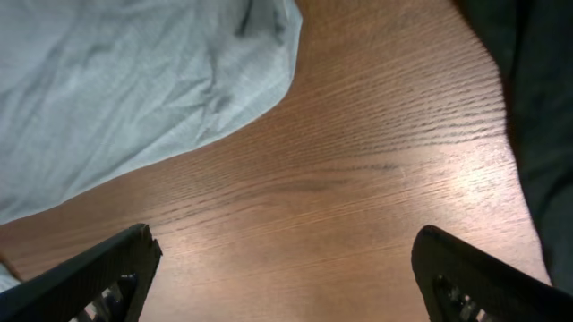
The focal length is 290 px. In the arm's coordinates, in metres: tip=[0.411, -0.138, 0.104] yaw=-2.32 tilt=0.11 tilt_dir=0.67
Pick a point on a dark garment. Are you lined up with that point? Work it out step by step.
Dark garment: pixel (522, 27)
Going straight down, the gripper lands at: (303, 143)
Gap right in the image ≈ 0.109 m
Gap up in the image ≈ 0.074 m
Image right, in the arm's axes = (cos(yaw), sin(yaw)) = (cos(-2.32), sin(-2.32)) = (-0.681, -0.732)
Image up, in the arm's axes = (-sin(yaw), cos(yaw)) = (0.732, -0.681)
Move = gap right * image right + gap up * image up = 0.109 * (-0.681, -0.732) + 0.074 * (0.732, -0.681) = (-0.020, -0.130) m
Goal = tip + move = (0.411, -0.138) + (-0.020, -0.130) = (0.391, -0.268) m
Length of the move = sqrt((-0.020)^2 + (-0.130)^2) = 0.132 m
Lined up (within 0.02 m)? 0.132 >= 0.02, so no
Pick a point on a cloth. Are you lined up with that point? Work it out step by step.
Cloth: pixel (140, 76)
Going straight down, the gripper lands at: (303, 143)
Gap right in the image ≈ -0.108 m
Gap up in the image ≈ 0.044 m
Image right, in the arm's axes = (cos(yaw), sin(yaw)) = (cos(-2.32), sin(-2.32)) = (-0.681, -0.732)
Image up, in the arm's axes = (-sin(yaw), cos(yaw)) = (0.732, -0.681)
Move = gap right * image right + gap up * image up = -0.108 * (-0.681, -0.732) + 0.044 * (0.732, -0.681) = (0.106, 0.049) m
Goal = tip + move = (0.411, -0.138) + (0.106, 0.049) = (0.517, -0.089) m
Length of the move = sqrt(0.106^2 + 0.049^2) = 0.117 m
Lined up (within 0.02 m)? 0.117 >= 0.02, so no
